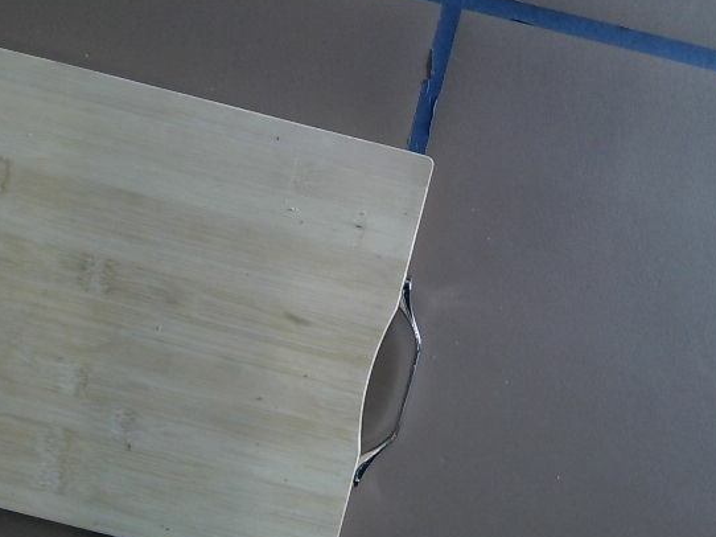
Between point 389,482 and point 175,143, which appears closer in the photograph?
point 175,143

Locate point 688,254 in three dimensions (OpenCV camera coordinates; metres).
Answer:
(0.180, -0.008, 0.333)

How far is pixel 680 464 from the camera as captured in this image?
1.117 feet

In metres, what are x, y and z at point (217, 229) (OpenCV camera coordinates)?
(-0.074, -0.021, 0.323)

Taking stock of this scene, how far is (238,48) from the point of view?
1.074 ft

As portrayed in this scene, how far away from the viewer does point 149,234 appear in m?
0.323

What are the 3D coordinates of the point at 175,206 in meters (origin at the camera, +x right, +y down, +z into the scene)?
(-0.096, -0.032, 0.322)

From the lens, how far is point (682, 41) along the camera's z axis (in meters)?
0.325

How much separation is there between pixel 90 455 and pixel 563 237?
28.5cm

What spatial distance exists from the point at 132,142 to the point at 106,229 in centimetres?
4.8

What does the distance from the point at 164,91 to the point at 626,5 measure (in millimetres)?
247

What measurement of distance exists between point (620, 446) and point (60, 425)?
310mm

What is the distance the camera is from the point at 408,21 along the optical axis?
1.069ft

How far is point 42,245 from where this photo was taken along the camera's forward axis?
1.060 ft

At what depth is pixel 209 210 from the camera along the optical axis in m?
0.322

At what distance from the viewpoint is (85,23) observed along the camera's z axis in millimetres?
327

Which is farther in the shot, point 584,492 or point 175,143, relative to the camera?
point 584,492

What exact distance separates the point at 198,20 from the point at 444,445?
0.874ft

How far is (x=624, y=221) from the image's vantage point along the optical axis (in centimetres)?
33.2

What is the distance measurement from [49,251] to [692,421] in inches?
14.27
